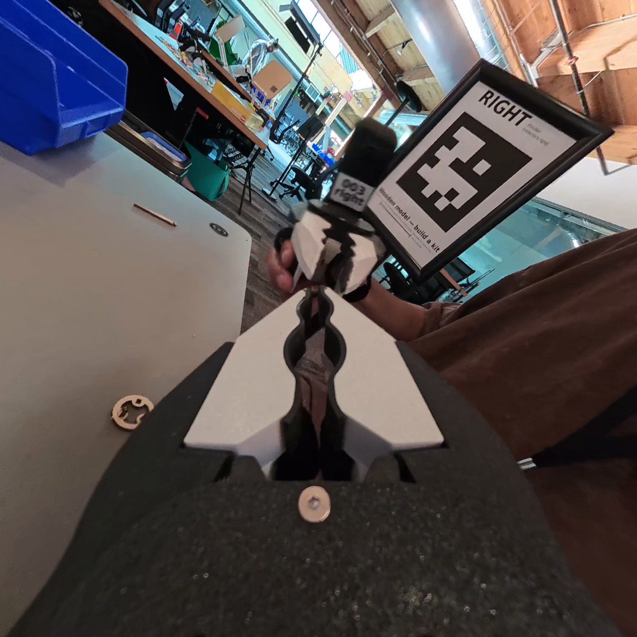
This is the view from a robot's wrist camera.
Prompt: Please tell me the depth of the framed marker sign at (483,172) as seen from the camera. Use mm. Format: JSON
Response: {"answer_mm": 440}

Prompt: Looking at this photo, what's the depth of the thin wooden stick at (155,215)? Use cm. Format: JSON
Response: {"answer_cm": 36.3}

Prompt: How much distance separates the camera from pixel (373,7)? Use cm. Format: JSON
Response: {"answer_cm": 489.8}

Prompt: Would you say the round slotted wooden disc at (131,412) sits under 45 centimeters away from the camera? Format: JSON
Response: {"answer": true}

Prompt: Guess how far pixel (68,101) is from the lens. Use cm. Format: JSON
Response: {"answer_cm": 38.8}

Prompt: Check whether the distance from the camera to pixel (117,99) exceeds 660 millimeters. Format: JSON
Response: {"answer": false}

